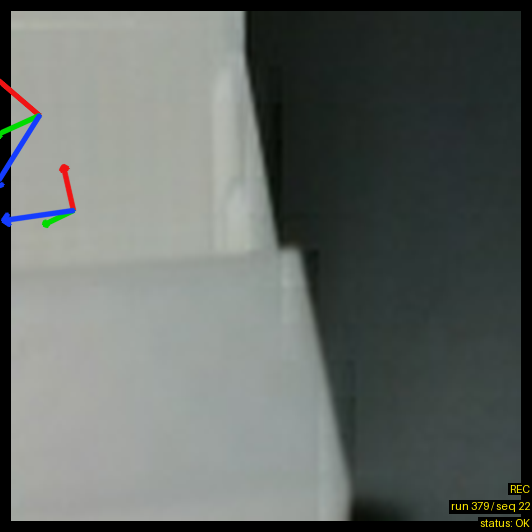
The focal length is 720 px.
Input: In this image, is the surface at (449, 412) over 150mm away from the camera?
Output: yes
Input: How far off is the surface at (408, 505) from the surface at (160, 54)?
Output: about 103mm
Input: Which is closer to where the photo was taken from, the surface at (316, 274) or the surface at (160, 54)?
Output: the surface at (160, 54)
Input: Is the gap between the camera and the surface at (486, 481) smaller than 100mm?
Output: no
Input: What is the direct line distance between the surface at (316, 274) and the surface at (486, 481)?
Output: about 56mm
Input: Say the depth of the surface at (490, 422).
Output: about 193mm
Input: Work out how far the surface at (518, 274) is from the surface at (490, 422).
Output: about 24mm
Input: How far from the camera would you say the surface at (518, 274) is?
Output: about 185mm
